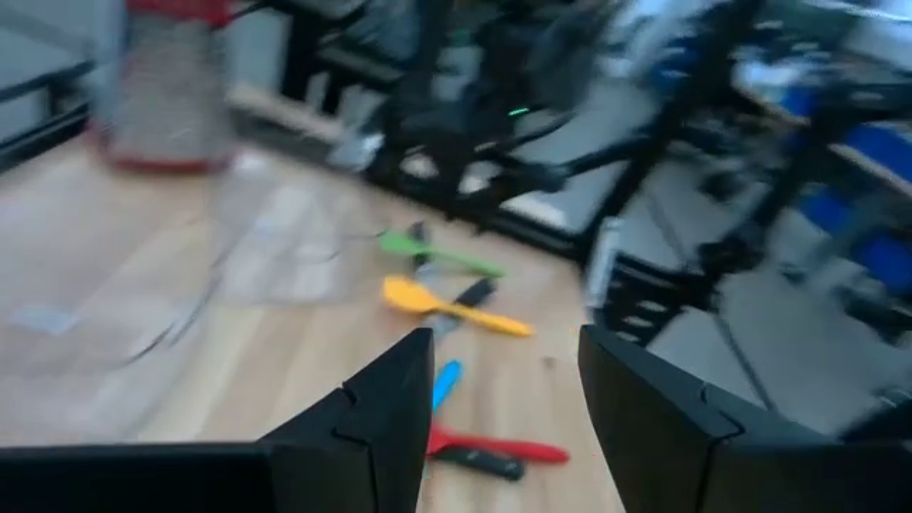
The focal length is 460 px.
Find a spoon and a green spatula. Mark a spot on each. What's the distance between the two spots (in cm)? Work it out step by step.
Spoon: pixel (406, 294), depth ≈ 54.3 cm
Green spatula: pixel (396, 242), depth ≈ 62.5 cm
Offset in the image plane ≈ 6.7 cm
Depth offset = 62.5 − 54.3 = 8.2 cm
Total distance = √(offset in the image plane² + depth offset²) = √(6.7² + 8.2²) = 10.6 cm
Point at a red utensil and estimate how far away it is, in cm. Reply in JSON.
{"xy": [543, 453], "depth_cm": 45.8}
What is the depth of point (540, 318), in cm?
64.3
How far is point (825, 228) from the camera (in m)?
3.630
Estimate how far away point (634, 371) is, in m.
0.079
